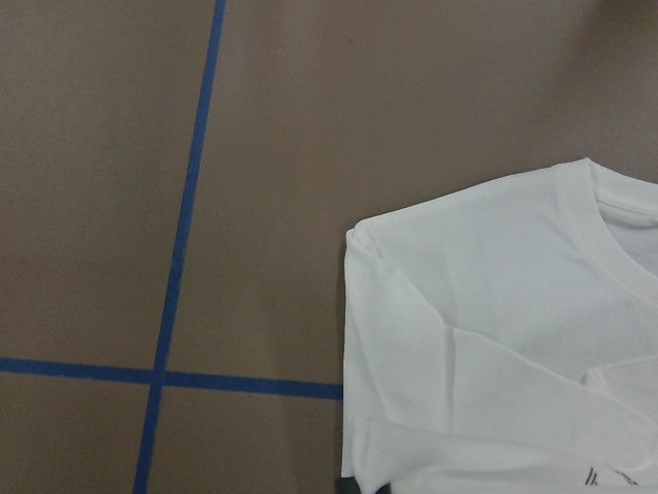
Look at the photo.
The surface at (258, 292) sits 35.7 centimeters from the camera.
By my estimate, the surface at (152, 206) is 38.2 centimeters from the camera.
distance from the surface at (586, 430) to the surface at (398, 431) is roughly 12.2 centimeters
The surface at (87, 417) and the surface at (258, 292) are 14.9 centimeters apart.
The depth of the surface at (361, 22) is 41.4 centimeters.
Measured from the camera, the farther of the surface at (439, 109) and the surface at (398, 431) is the surface at (439, 109).
The surface at (87, 417) lies at roughly 34.1 centimeters from the camera.
The camera depth at the surface at (586, 430) is 31.0 centimeters.
